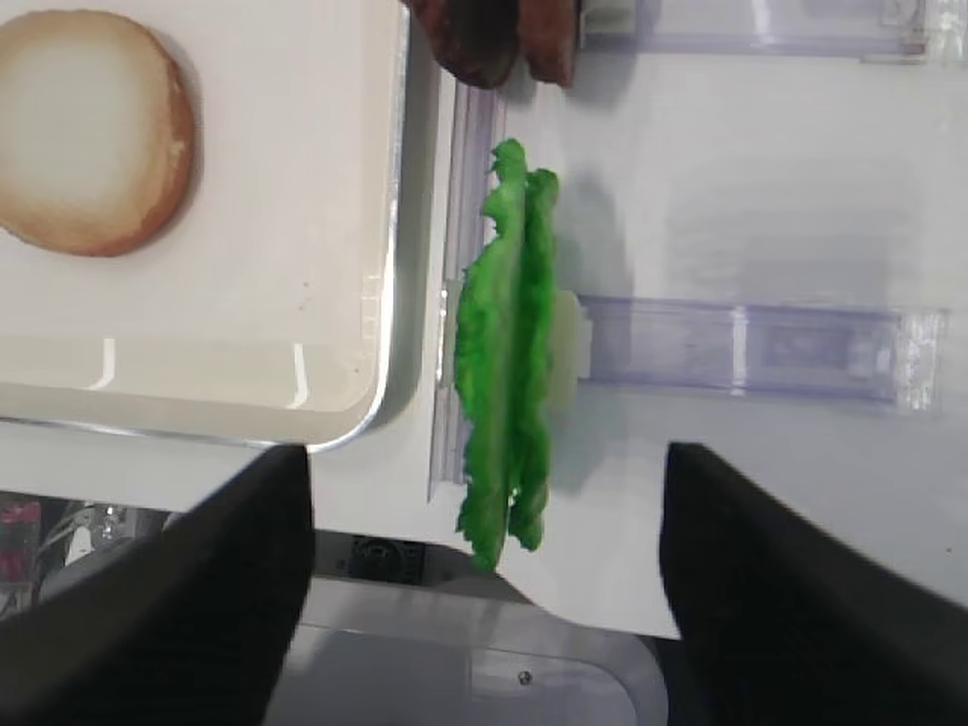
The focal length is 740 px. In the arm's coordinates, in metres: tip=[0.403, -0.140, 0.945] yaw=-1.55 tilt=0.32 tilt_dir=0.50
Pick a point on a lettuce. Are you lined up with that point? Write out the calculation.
Lettuce: at (513, 365)
Where the gripper would land: (521, 419)
Offset right in the image: about -0.003 m
Offset up in the image: about 0.013 m
Image right, in the arm's axes = (cos(yaw), sin(yaw)) = (cos(-1.55), sin(-1.55)) = (0.021, -1.000)
Image up, in the arm's axes = (-sin(yaw), cos(yaw)) = (1.000, 0.021)
Move = offset right * image right + offset up * image up = -0.003 * (0.021, -1.000) + 0.013 * (1.000, 0.021) = (0.013, 0.003) m
New position = tip + move = (0.403, -0.140) + (0.013, 0.003) = (0.416, -0.137) m
Length of the move = sqrt(0.013^2 + 0.003^2) = 0.013 m
Lined up (within 0.02 m)? 0.013 < 0.02, so yes
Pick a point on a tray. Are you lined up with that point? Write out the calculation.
Tray: at (325, 410)
Where the gripper would land: (521, 419)
Offset right in the image: about -0.090 m
Offset up in the image: about -0.020 m
Image right, in the arm's axes = (cos(yaw), sin(yaw)) = (cos(-1.55), sin(-1.55)) = (0.021, -1.000)
Image up, in the arm's axes = (-sin(yaw), cos(yaw)) = (1.000, 0.021)
Move = offset right * image right + offset up * image up = -0.090 * (0.021, -1.000) + (-0.020) * (1.000, 0.021) = (-0.022, 0.090) m
New position = tip + move = (0.403, -0.140) + (-0.022, 0.090) = (0.381, -0.050) m
Length of the move = sqrt((-0.022)^2 + 0.090^2) = 0.093 m
Lined up (within 0.02 m)? 0.093 >= 0.02, so no
